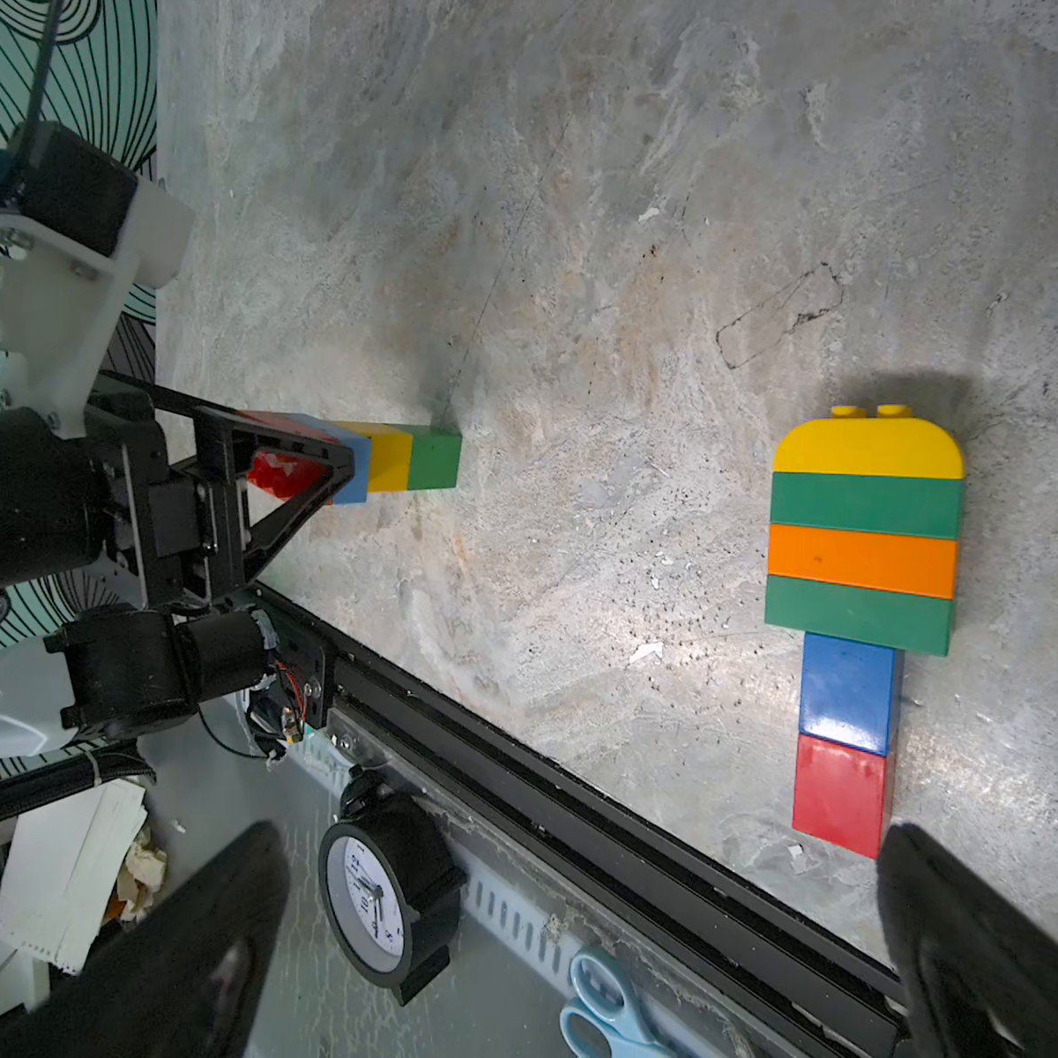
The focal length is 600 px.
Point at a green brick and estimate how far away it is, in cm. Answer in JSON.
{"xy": [861, 614], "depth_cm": 21.9}
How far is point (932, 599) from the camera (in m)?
0.206
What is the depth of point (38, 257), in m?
0.199
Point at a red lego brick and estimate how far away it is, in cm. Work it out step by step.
Pixel: (844, 780)
Opposite edges: (830, 842), (851, 748)
Size in the image = √((851 - 830)² + (842 - 748)²) = 96 px
Physical size ≈ 3.7 cm
Depth = focal length · physical size / size in the image = 600 · 3.7 / 96 = 23.1 cm
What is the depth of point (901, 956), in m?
0.094
